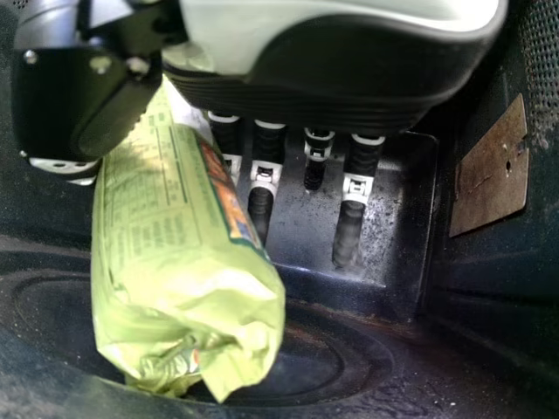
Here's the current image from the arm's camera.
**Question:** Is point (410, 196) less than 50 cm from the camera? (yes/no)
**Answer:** Yes

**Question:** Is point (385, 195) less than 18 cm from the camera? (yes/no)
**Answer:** No

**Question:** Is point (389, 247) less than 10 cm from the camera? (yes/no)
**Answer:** No

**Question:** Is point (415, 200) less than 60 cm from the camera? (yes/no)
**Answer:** Yes

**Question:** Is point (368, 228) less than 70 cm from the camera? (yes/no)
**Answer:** Yes

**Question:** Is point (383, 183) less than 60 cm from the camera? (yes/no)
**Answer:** Yes

